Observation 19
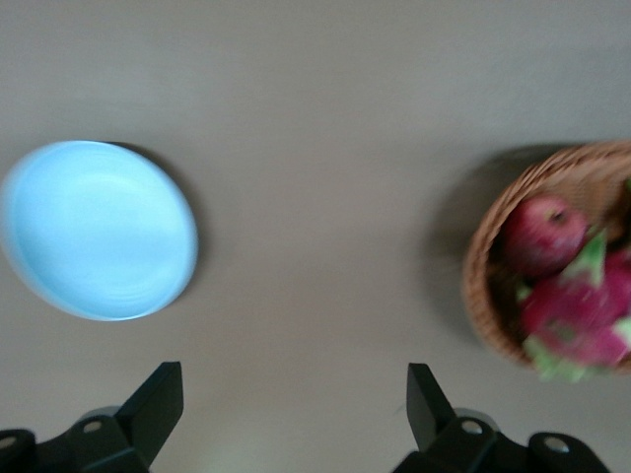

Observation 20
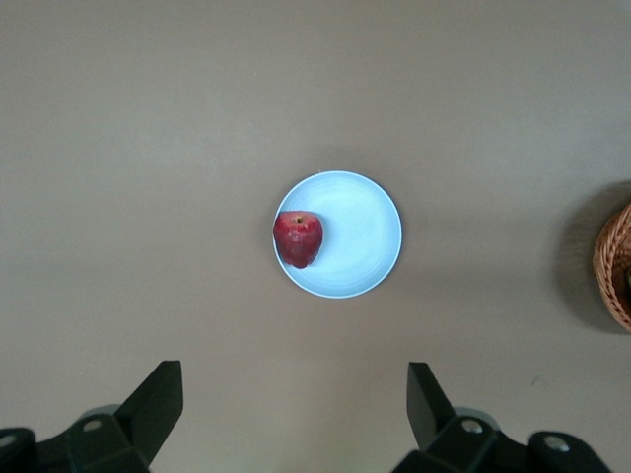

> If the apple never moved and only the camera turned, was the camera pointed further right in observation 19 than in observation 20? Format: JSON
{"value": "no"}
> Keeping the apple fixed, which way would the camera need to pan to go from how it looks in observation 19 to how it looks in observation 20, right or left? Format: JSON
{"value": "right"}
